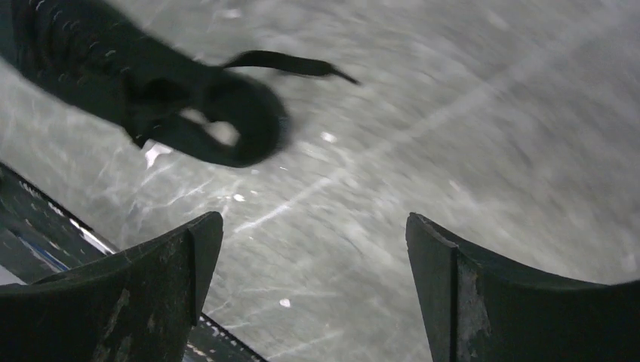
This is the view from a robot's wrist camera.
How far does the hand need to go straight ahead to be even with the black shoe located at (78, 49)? 12.1 centimetres
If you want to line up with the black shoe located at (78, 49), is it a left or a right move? left
